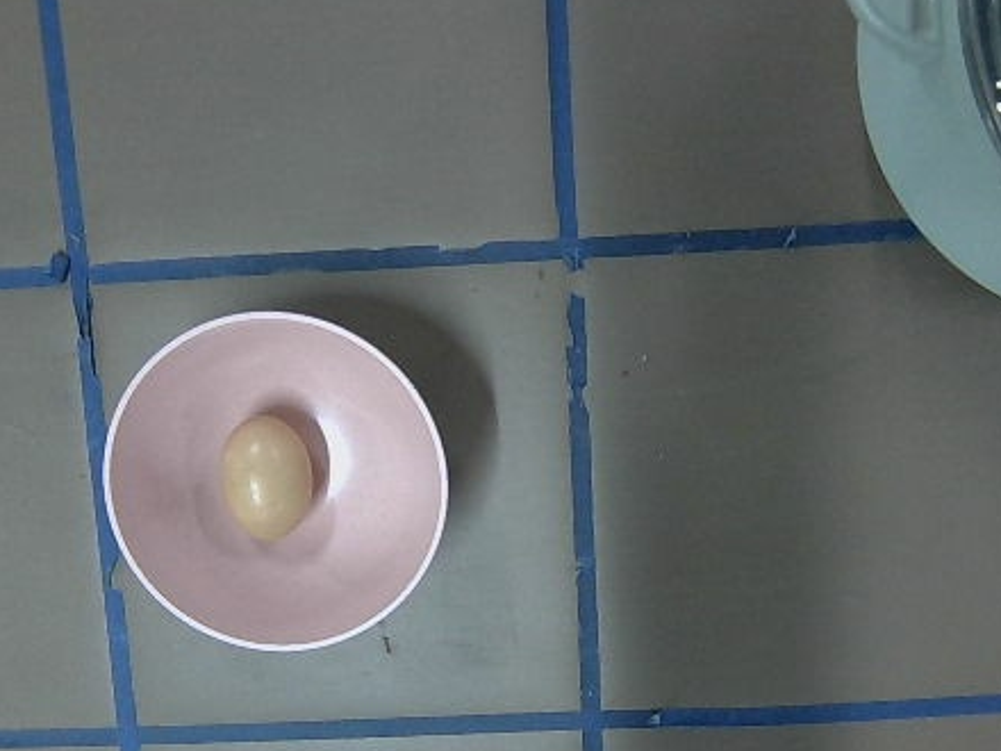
Question: Which way sideways should the egg at 265,456 move so that it sits halfway across the photo horizontally?
Answer: right

Question: Given a 4 inches finger opening, is the egg at 265,456 too wide? Return a boolean.
Answer: false

